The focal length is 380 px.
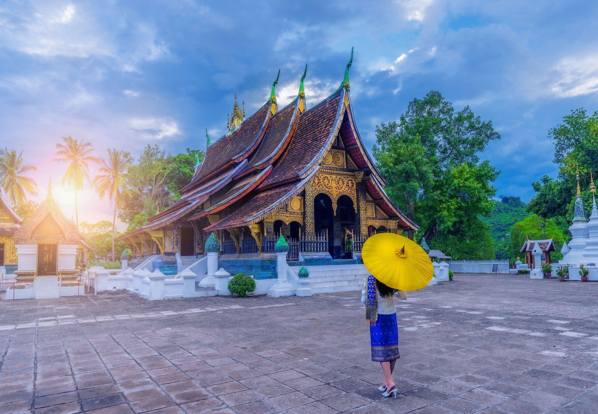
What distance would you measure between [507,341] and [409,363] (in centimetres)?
193

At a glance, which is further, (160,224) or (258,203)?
(160,224)

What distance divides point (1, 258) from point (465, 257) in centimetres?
3450

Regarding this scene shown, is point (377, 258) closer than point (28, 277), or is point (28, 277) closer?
point (377, 258)

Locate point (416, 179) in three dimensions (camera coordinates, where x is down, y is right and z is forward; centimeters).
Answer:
(-185, 795, 2542)

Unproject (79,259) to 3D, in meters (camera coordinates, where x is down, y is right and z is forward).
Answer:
(5.74, -24.15, 41.38)

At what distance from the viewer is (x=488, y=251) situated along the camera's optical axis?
43.1m

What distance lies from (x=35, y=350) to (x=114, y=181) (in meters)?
34.6

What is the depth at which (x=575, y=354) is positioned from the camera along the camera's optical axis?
14.9 feet

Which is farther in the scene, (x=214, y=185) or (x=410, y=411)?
(x=214, y=185)

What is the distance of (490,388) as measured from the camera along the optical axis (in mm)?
3486

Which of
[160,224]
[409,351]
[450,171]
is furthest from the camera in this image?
[450,171]

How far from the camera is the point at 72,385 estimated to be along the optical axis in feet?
12.3

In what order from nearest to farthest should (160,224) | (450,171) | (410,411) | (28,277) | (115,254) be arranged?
(410,411)
(28,277)
(160,224)
(450,171)
(115,254)

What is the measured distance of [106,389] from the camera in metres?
3.63

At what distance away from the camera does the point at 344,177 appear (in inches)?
596

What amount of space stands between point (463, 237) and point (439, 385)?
27729 mm

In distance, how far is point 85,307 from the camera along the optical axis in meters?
9.66

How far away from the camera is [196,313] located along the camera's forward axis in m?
8.35

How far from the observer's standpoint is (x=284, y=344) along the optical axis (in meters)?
5.25

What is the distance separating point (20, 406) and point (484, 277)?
2316cm

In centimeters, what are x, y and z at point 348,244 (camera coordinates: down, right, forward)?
(171, 224, 1719)

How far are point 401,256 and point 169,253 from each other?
1650cm
